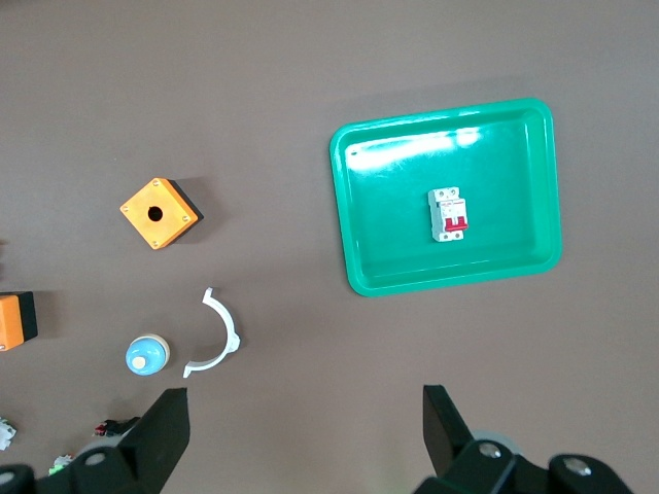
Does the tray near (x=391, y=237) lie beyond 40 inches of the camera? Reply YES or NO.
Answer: NO
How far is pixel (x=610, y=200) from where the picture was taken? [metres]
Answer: ~0.621 metres
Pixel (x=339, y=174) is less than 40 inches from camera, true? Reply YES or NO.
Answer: YES
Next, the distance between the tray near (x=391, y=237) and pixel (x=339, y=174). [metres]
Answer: ~0.130 metres
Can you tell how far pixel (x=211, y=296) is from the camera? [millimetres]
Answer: ~640 millimetres
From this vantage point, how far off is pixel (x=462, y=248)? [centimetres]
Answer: ~63.2 centimetres
